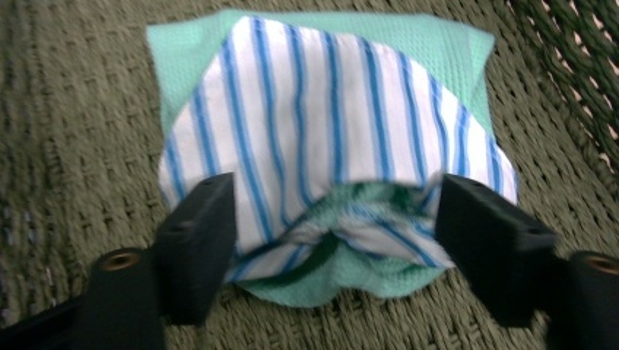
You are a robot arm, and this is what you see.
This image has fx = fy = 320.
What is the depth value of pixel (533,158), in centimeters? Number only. 15.8
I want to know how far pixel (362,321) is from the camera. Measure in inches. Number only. 5.5
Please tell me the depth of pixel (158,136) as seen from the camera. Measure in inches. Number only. 6.2
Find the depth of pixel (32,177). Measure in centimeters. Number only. 13.6
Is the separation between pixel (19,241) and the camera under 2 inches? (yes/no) no
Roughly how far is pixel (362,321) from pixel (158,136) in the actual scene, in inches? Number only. 5.2
